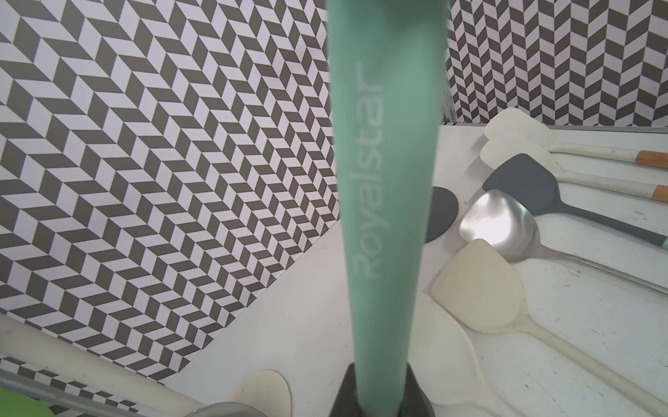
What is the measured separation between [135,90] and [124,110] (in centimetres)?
3.0

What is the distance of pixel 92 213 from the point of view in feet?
1.365

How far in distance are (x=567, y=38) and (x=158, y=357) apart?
34.52 inches

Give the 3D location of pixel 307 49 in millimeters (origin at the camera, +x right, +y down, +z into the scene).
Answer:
(-44, -271, 500)

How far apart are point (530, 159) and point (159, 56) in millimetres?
539

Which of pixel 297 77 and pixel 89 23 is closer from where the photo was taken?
pixel 89 23

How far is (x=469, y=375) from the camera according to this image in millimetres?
256

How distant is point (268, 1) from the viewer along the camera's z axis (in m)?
0.453

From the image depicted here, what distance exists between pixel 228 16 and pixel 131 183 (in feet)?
0.904

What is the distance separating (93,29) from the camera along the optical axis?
37.4 centimetres

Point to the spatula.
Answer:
(382, 165)

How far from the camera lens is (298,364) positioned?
0.378 meters

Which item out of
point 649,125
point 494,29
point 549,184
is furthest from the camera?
point 494,29

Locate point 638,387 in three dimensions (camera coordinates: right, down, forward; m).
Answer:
(0.247, 0.136, 0.189)

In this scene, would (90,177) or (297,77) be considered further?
(297,77)

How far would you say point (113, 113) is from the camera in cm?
40.1

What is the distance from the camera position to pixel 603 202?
0.303 m

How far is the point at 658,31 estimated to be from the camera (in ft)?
1.108
